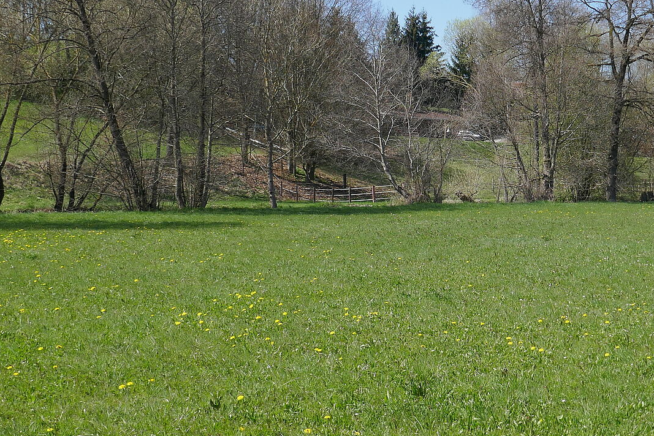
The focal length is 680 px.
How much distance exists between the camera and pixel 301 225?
26996 mm

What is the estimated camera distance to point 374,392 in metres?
7.61

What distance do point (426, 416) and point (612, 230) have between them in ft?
62.3

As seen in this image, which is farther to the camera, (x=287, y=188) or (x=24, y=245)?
(x=287, y=188)

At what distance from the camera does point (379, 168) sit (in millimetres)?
61541

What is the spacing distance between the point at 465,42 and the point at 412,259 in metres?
65.2

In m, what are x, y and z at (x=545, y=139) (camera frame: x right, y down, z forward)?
(13.54, -4.92, 40.35)

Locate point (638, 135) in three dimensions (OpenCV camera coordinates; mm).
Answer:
(19801, -5364, 40257)

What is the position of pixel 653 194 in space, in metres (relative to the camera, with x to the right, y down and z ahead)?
(22.59, -1.69, 43.62)

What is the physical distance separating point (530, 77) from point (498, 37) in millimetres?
3834

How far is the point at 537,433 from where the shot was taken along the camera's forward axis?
20.1 ft

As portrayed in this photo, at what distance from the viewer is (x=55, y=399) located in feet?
26.9

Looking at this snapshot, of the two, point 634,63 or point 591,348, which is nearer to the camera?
point 591,348

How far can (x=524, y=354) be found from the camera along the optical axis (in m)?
8.67

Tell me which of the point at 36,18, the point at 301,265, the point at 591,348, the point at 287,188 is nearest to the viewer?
the point at 591,348

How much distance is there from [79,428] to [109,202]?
105 ft

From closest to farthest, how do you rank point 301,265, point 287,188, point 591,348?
point 591,348 → point 301,265 → point 287,188

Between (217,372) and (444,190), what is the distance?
42826mm

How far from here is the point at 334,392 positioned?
772 centimetres

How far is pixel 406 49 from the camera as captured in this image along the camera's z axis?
48.8 metres

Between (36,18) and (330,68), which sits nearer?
(36,18)

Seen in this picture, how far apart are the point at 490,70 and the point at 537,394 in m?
36.9

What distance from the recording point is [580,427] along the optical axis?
20.1 feet
